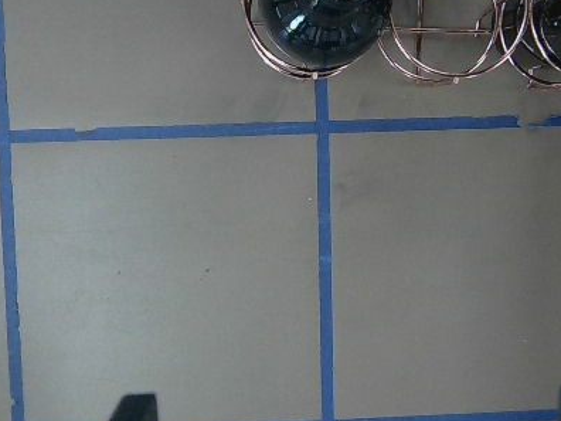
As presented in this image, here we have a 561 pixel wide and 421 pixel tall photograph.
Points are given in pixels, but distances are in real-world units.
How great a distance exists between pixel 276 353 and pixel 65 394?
17.0cm

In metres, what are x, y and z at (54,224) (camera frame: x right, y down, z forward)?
(-0.175, 0.010, 0.518)

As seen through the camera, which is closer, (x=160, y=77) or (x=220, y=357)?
(x=160, y=77)

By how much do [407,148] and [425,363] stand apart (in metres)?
0.174

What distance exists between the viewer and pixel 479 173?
0.511 metres

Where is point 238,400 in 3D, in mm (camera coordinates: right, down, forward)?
(-33, 151, 539)

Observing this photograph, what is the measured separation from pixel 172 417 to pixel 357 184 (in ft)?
0.778

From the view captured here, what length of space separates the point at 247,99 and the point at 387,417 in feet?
0.914

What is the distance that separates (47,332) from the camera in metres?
0.531

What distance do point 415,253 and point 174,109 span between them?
0.721 ft

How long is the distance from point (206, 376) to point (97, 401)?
8.8 centimetres

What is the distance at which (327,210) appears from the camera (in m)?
0.516

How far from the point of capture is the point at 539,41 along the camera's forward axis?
0.386 meters

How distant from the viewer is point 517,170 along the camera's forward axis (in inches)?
20.09

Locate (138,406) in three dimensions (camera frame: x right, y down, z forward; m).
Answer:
(-0.030, 0.041, 0.141)

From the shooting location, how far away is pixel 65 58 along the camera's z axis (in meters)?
0.499

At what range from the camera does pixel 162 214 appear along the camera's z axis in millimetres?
517

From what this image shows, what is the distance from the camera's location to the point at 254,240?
0.520 metres

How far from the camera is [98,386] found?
0.537 metres
